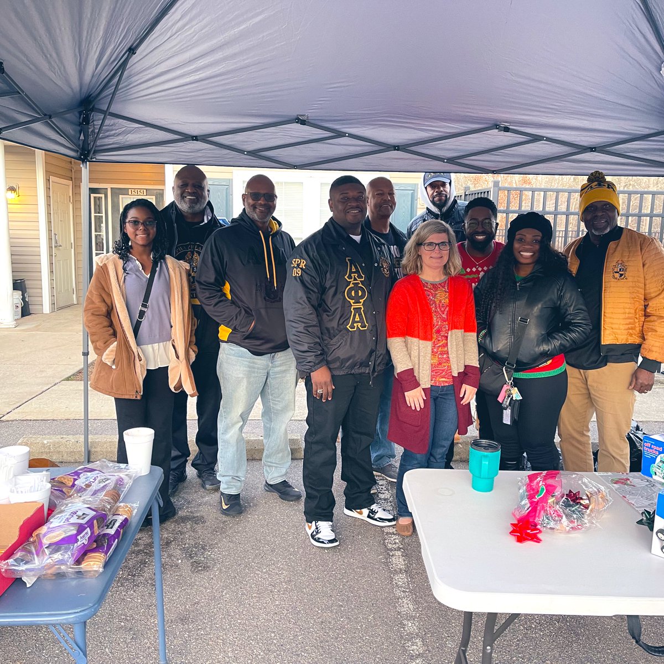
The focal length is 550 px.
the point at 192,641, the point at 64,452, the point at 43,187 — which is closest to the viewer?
the point at 192,641

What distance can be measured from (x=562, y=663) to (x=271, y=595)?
4.14 feet

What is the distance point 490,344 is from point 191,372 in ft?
5.56

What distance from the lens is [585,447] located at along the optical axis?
3461 millimetres

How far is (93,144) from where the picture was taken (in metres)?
3.40

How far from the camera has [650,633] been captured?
2.37m

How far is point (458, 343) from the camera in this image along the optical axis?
2941 mm

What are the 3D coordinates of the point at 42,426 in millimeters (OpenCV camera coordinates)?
(-2521, 821, 4762)

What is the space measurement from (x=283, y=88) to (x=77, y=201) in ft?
32.7

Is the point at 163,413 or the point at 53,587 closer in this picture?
the point at 53,587

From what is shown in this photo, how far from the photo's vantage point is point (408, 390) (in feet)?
9.37

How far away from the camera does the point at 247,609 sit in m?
2.46

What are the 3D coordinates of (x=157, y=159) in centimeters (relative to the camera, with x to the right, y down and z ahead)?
(-133, -131, 417)

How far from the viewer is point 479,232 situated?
140 inches

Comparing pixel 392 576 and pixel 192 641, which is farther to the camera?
pixel 392 576

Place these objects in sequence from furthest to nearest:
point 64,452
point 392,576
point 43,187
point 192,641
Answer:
point 43,187 → point 64,452 → point 392,576 → point 192,641

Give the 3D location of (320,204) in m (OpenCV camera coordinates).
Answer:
(-0.22, -2.44, 10.47)

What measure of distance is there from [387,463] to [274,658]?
199cm

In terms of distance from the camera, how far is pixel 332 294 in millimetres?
2926

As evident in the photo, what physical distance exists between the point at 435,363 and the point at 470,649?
1.33m

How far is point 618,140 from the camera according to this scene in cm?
373

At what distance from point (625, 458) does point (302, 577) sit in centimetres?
203

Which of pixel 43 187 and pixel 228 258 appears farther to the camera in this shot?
pixel 43 187
